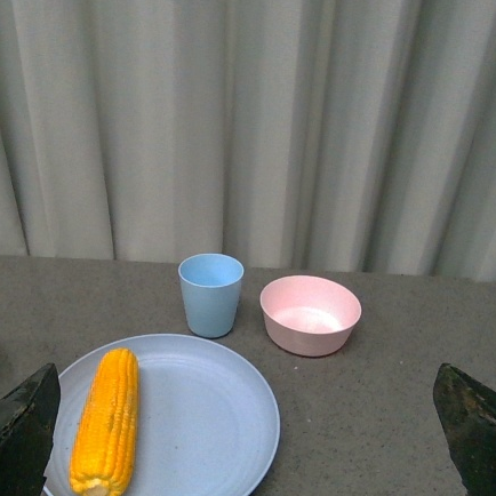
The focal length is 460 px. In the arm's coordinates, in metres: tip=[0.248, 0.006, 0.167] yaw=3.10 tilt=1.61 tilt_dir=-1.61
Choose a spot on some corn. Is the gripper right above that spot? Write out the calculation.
Corn: pixel (102, 458)
Going straight down, the gripper lands: below the picture
Gap right in the picture ≈ -0.090 m
Gap up in the picture ≈ 0.169 m
Picture right, in the arm's axes = (cos(yaw), sin(yaw)) = (cos(3.10), sin(3.10)) = (-0.999, 0.042)
Picture up, in the arm's axes = (-sin(yaw), cos(yaw)) = (-0.042, -0.999)
Move = gap right × picture right + gap up × picture up = -0.090 × (-0.999, 0.042) + 0.169 × (-0.042, -0.999) = (0.083, -0.173) m
New position = tip + move = (0.248, 0.006) + (0.083, -0.173) = (0.331, -0.167) m
Distance to move = √(0.083² + (-0.173)²) = 0.192 m
Lined up (within 0.02 m)? 0.192 ≥ 0.02, so no
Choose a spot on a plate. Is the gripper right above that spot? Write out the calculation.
Plate: pixel (208, 410)
Going straight down, the gripper lands: below the picture
Gap right in the picture ≈ -0.006 m
Gap up in the picture ≈ 0.261 m
Picture right, in the arm's axes = (cos(yaw), sin(yaw)) = (cos(3.10), sin(3.10)) = (-0.999, 0.042)
Picture up, in the arm's axes = (-sin(yaw), cos(yaw)) = (-0.042, -0.999)
Move = gap right × picture right + gap up × picture up = -0.006 × (-0.999, 0.042) + 0.261 × (-0.042, -0.999) = (-0.005, -0.261) m
New position = tip + move = (0.248, 0.006) + (-0.005, -0.261) = (0.243, -0.255) m
Distance to move = √((-0.005)² + (-0.261)²) = 0.261 m
Lined up (within 0.02 m)? 0.261 ≥ 0.02, so no
